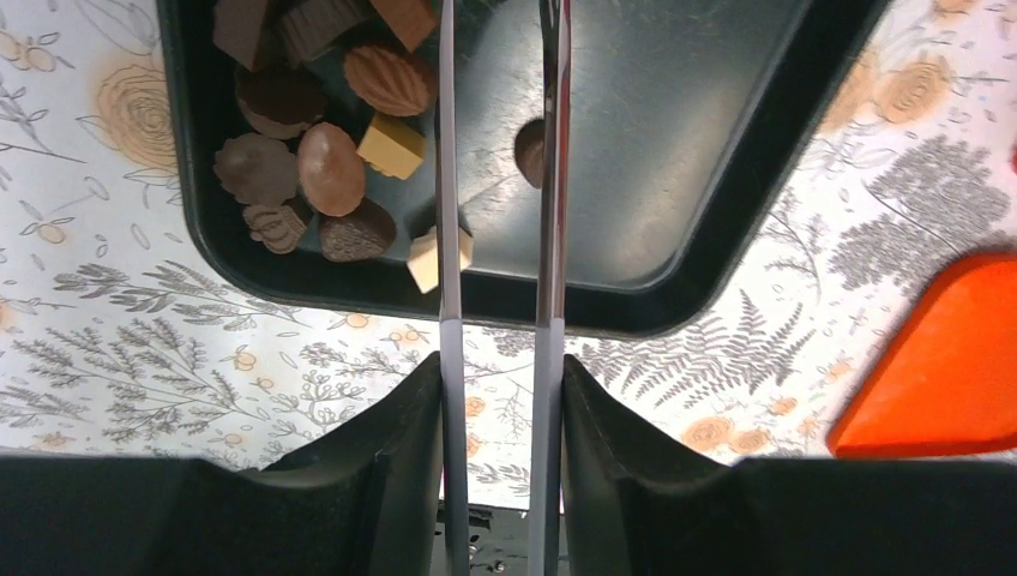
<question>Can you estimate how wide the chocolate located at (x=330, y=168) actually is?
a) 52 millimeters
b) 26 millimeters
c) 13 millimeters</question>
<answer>b</answer>
